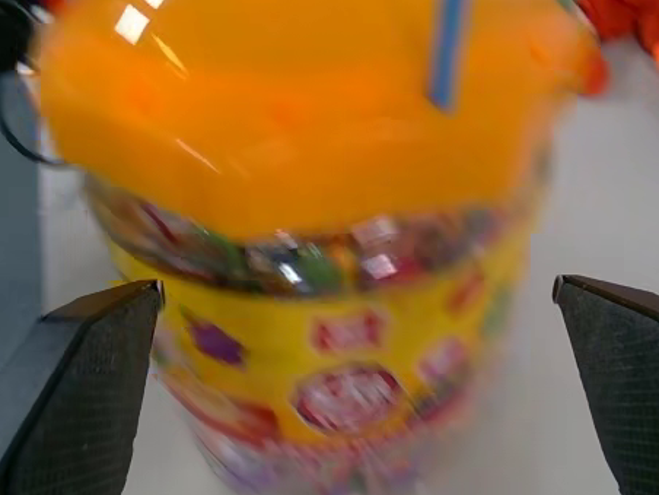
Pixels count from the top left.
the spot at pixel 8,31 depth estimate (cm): 31.6
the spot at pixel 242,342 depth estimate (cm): 14.2
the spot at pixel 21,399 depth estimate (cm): 6.2
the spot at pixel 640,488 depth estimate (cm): 7.6
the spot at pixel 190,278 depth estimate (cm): 13.4
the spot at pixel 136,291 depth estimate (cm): 9.6
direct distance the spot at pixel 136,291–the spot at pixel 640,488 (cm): 8.0
